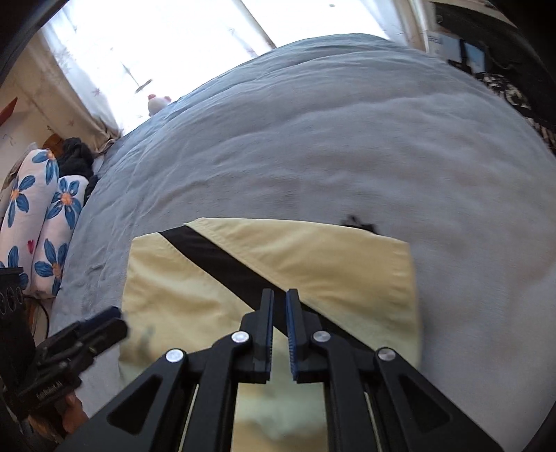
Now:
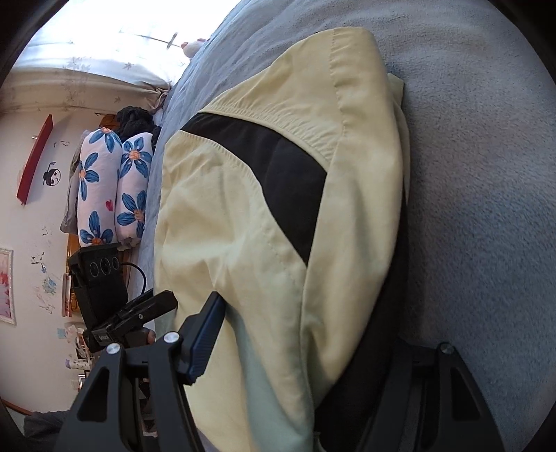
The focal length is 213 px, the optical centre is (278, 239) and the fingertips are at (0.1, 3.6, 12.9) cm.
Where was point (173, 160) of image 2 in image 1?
[149, 269]
